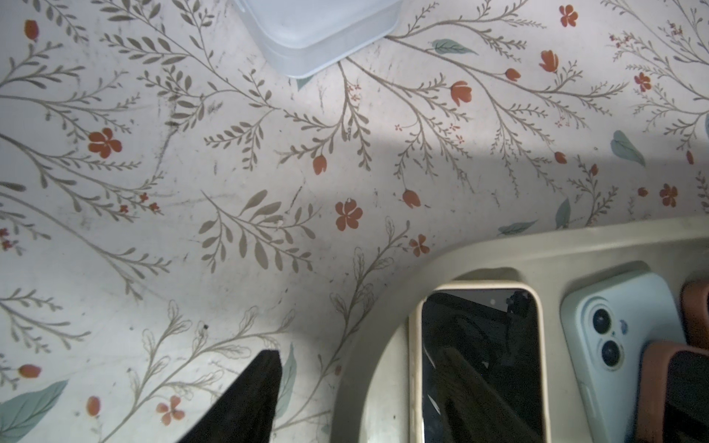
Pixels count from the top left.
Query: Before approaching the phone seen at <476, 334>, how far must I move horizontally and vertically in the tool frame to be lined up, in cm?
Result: Move 6.5 cm to the right and 2.1 cm down.
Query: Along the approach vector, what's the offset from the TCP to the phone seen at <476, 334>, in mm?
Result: 30 mm.
